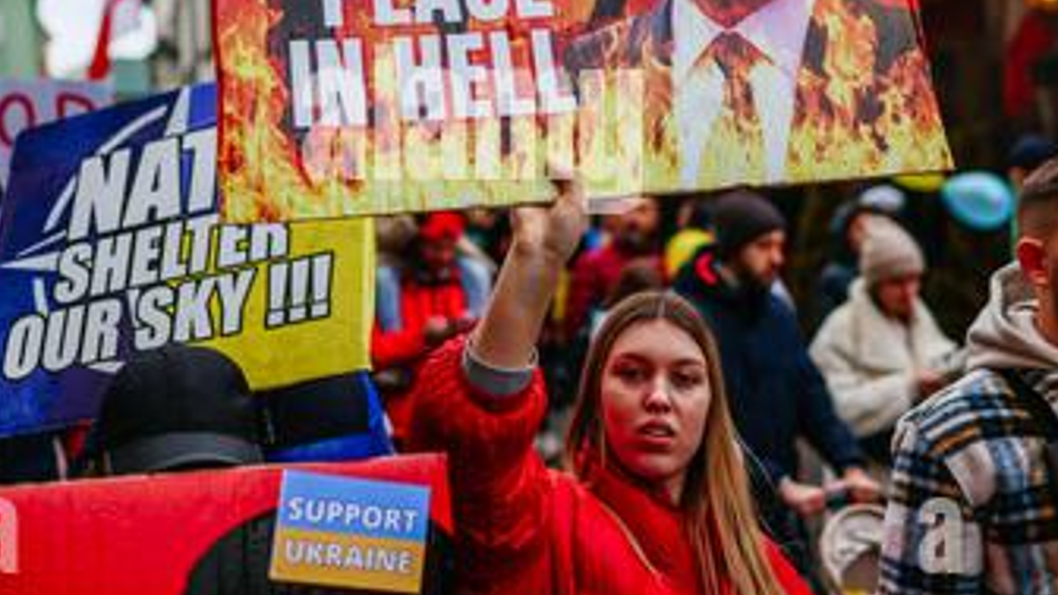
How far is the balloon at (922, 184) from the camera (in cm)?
1353.1
